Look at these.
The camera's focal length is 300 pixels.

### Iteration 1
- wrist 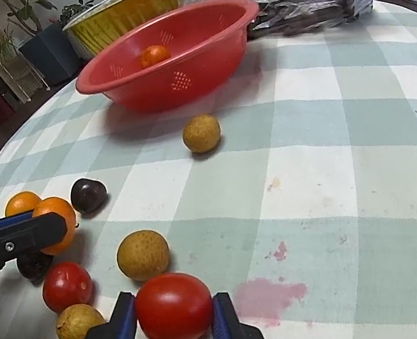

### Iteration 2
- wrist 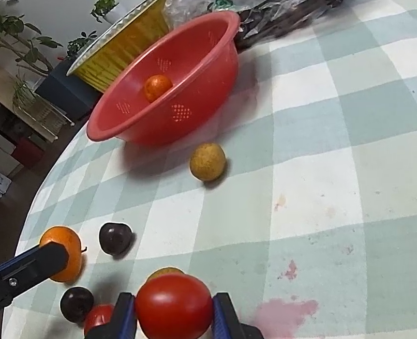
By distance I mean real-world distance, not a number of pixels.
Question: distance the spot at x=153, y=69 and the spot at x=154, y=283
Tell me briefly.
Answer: Somewhere around 32.0 cm.

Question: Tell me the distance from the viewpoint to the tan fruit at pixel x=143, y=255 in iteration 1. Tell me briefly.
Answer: 14.0 cm.

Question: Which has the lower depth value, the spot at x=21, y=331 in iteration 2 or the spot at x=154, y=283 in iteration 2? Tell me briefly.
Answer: The spot at x=154, y=283 in iteration 2, it seems.

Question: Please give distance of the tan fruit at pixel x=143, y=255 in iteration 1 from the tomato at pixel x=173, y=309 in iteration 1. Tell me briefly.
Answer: Roughly 4.5 cm in a straight line.

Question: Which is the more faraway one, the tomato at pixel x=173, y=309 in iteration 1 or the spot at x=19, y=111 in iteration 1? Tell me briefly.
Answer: The spot at x=19, y=111 in iteration 1 is further away.

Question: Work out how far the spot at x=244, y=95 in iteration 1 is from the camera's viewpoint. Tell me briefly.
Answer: It's about 24.9 cm away.

